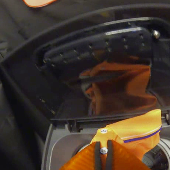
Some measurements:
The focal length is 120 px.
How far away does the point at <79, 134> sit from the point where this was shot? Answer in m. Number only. 0.239
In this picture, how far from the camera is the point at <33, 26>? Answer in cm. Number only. 49.8
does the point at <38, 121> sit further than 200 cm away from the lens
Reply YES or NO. NO.
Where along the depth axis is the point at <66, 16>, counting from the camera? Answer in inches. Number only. 17.3
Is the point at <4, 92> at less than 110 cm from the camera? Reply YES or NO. YES.
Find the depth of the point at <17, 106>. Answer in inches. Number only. 23.1
